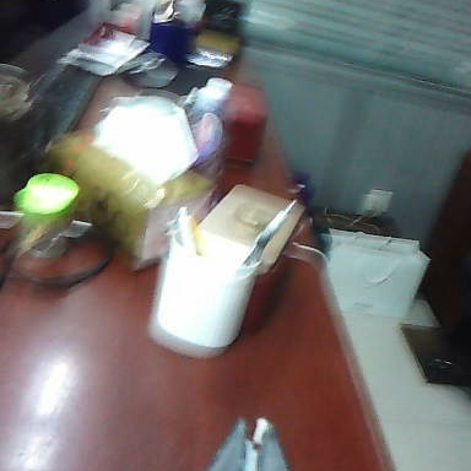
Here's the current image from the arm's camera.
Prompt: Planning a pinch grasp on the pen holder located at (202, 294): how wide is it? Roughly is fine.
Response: 9 centimetres

